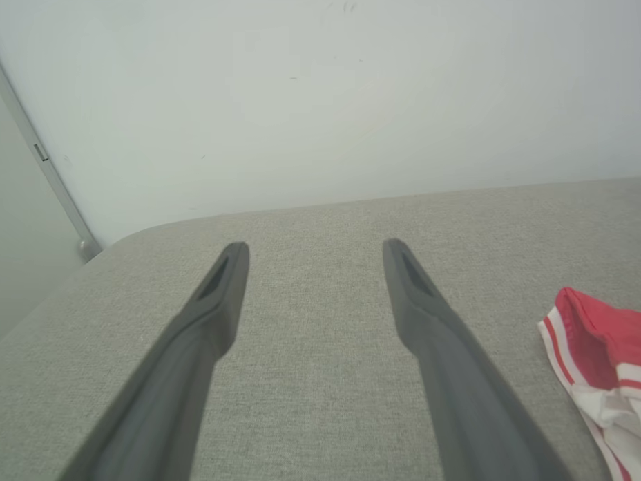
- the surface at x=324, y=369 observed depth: 24.3 cm
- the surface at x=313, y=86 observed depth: 58.6 cm
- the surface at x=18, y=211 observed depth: 68.0 cm
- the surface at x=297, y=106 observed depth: 60.9 cm
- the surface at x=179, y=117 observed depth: 65.2 cm
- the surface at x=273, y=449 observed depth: 20.4 cm
